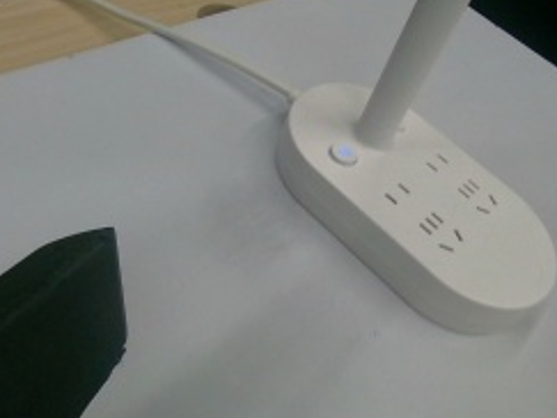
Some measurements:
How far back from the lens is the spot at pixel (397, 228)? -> Looks like 25.0cm.
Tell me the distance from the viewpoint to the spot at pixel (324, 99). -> 30.1cm or so.
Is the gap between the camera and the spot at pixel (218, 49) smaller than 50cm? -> Yes
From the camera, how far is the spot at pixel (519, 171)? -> Approximately 35.8cm.
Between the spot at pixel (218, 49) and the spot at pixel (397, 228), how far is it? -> About 17.9cm.
